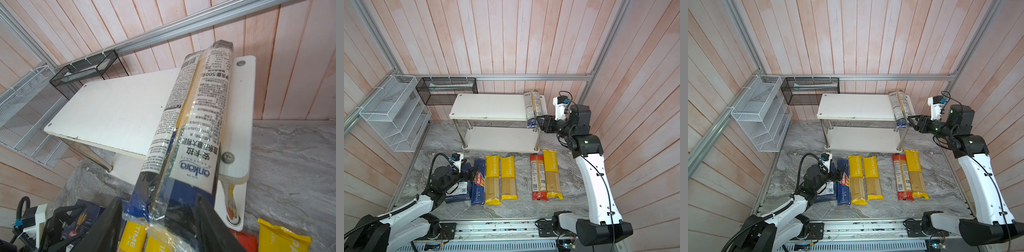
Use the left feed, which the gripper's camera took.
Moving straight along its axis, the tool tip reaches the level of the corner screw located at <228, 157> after 5.4 cm.
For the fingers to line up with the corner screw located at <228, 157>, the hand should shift 7.7 cm right.
